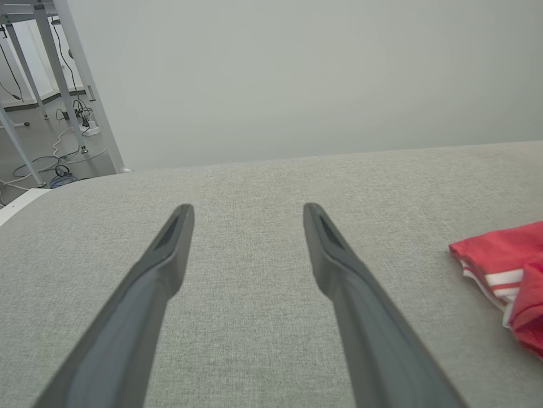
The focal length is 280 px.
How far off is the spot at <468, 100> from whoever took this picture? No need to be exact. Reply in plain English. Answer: The camera is 641 millimetres from the spot at <468, 100>.
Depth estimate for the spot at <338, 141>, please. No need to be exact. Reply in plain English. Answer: Roughly 682 millimetres.
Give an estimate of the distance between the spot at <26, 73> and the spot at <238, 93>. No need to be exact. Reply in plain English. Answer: Approximately 2365 millimetres.
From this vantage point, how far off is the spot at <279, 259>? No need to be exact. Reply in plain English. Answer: Somewhere near 256 millimetres.
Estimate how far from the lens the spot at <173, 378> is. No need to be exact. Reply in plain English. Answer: The spot at <173, 378> sits about 178 millimetres away.
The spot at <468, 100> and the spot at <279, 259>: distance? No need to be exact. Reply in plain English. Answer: That's roughly 638 millimetres.
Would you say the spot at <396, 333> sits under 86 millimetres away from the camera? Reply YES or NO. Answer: YES
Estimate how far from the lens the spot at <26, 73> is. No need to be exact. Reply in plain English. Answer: I'd estimate 1855 millimetres.
